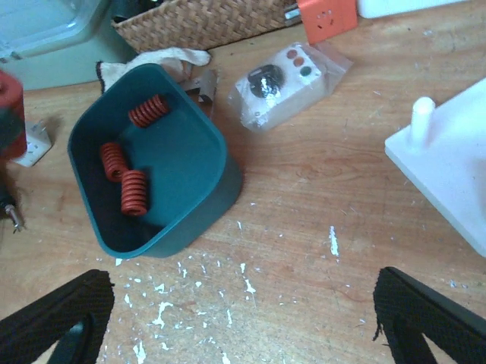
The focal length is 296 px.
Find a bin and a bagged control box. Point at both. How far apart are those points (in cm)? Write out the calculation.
Bin: at (190, 182), depth ≈ 35.6 cm
Bagged control box: at (285, 80), depth ≈ 31.1 cm
Gap across the image ≈ 15.3 cm
Depth gap = 35.6 - 31.1 = 4.5 cm
Straight-line distance = √(gap across the image² + depth gap²) = √(15.3² + 4.5²) = 15.9 cm
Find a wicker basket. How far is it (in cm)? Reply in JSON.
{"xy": [205, 23], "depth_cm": 39.3}
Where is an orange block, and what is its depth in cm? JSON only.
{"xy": [327, 17], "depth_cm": 33.3}
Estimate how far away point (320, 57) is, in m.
0.297
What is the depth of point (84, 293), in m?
0.080
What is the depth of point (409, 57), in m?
0.307
